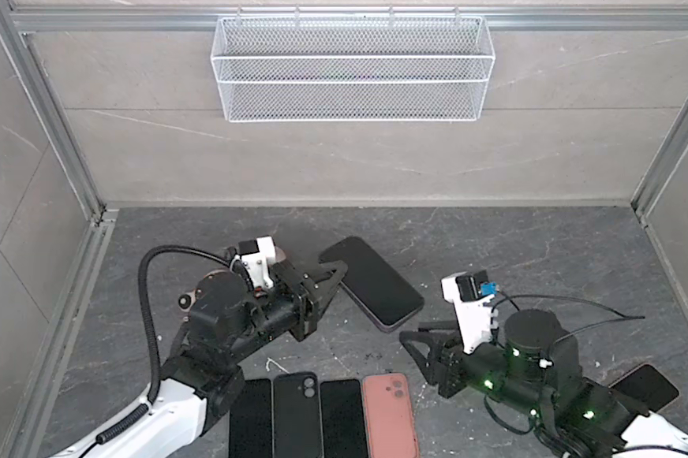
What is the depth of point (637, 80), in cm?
104.9
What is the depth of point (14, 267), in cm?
97.2
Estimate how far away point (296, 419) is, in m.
0.915
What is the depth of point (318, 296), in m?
0.714
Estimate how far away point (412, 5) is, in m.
0.933
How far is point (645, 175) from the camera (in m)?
1.227
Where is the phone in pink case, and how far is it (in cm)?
(344, 433), 90.1 cm
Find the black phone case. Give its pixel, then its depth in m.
(297, 396), 0.951 m
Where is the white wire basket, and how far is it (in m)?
(338, 79), 0.956 m
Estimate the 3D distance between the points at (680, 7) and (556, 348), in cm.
71.1
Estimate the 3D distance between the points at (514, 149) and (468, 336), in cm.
61.4
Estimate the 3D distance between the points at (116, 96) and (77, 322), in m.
0.424
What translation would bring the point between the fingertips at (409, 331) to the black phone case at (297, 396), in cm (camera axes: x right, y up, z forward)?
-16.5, -13.3, 18.7
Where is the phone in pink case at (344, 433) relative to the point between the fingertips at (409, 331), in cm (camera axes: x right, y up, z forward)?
-8.7, -17.8, 13.8
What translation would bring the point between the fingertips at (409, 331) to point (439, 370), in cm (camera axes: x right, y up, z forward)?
2.4, -3.3, -9.7
